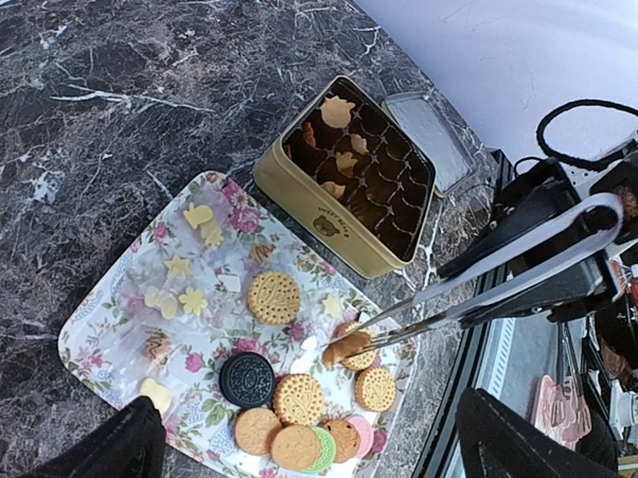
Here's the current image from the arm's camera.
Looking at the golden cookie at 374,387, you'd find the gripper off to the left in this shot.
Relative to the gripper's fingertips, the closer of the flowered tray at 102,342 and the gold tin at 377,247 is the flowered tray.
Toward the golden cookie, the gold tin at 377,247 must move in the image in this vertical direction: down.
